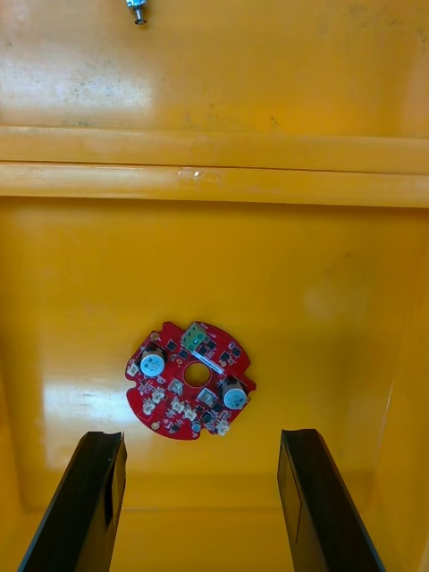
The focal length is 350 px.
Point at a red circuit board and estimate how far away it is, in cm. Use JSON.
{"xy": [222, 356], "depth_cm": 25.2}
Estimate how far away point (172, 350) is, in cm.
24.7
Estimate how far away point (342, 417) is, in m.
0.28
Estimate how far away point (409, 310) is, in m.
0.25
